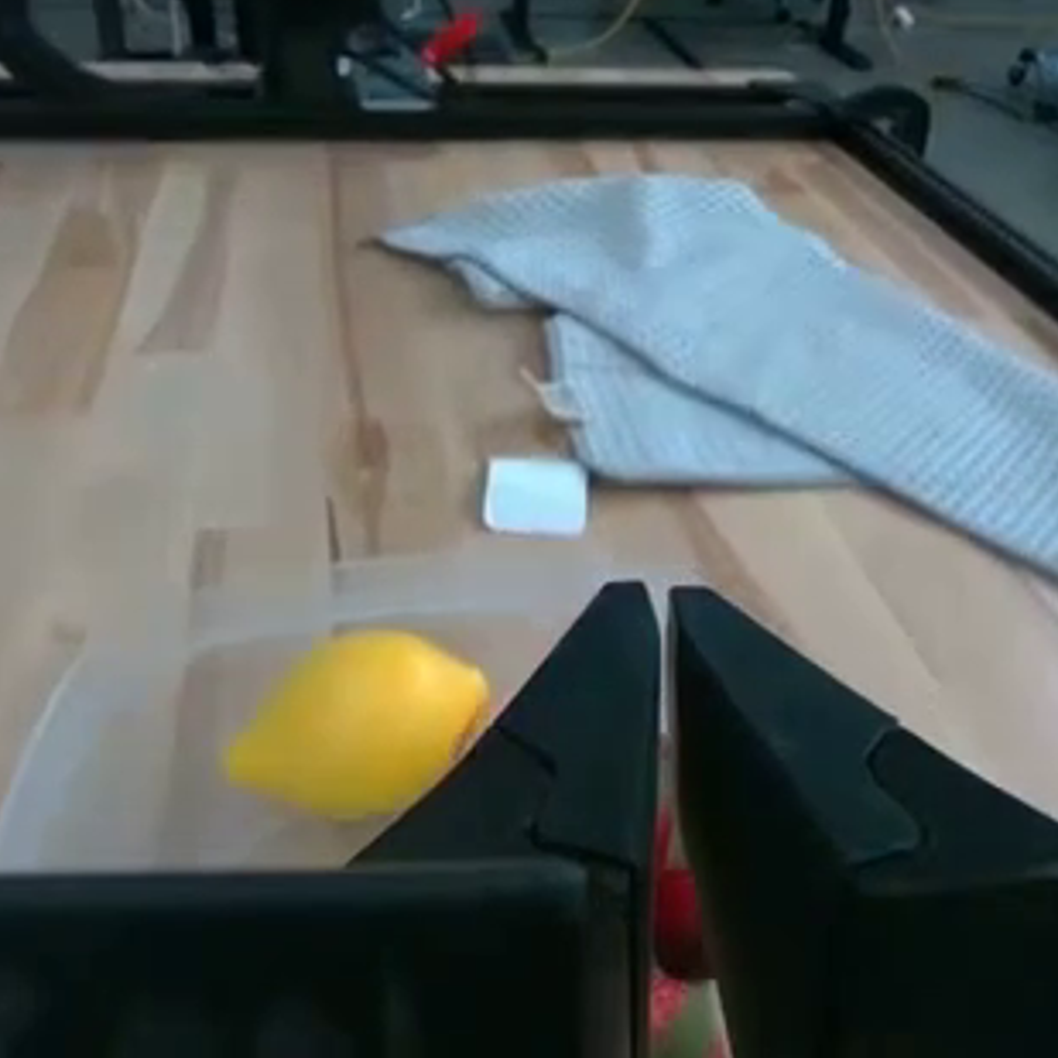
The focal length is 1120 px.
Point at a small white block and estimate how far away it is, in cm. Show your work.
Location: (535, 484)
Edge pixels: (484, 498), (587, 498)
Apparent size = 587 − 484 = 103 px
Real size ≈ 3.7 cm
Depth = focal length × real size / apparent size = 1120 × 3.7 / 103 = 40.2 cm
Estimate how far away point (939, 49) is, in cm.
474.3
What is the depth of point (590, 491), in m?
0.410
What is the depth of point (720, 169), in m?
0.735
